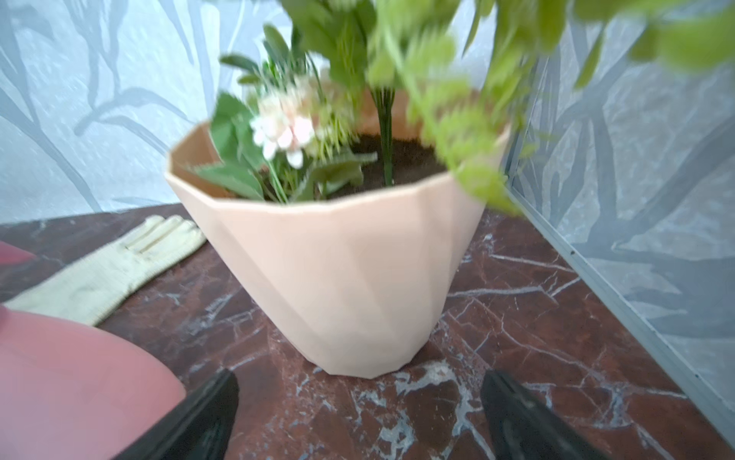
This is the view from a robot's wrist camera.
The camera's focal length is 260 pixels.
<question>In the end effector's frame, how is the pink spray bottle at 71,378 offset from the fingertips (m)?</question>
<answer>left: 0.165, then down: 0.048, then forward: 0.033</answer>
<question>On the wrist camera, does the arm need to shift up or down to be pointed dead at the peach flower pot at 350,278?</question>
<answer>up</answer>
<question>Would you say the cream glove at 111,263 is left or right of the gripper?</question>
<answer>left</answer>
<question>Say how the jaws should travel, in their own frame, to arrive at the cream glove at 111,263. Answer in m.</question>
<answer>left: 0.352, then down: 0.113, then forward: 0.242</answer>
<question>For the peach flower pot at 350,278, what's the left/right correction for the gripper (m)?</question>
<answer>left: 0.005</answer>
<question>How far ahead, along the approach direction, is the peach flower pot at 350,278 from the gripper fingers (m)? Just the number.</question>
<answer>0.031</answer>
